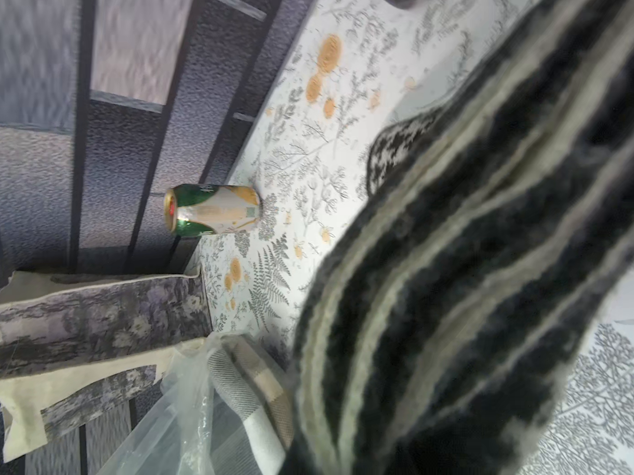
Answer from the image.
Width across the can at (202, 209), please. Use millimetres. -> Roughly 61 mm
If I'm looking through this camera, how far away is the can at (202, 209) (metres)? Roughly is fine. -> Roughly 0.39 m
